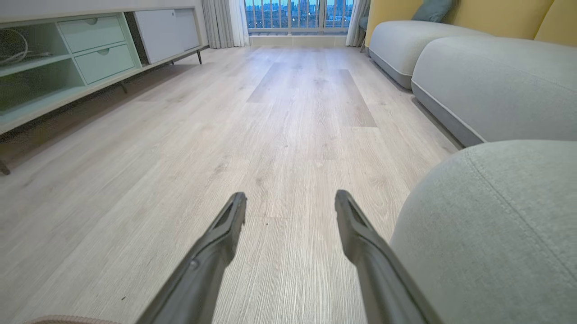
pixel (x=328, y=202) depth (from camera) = 68.5 centimetres.
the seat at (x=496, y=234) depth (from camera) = 19.4 centimetres.
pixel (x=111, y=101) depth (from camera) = 152.4 centimetres.
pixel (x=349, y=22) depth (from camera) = 337.3 centimetres.
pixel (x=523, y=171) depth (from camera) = 22.4 centimetres.
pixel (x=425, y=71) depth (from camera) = 118.4 centimetres.
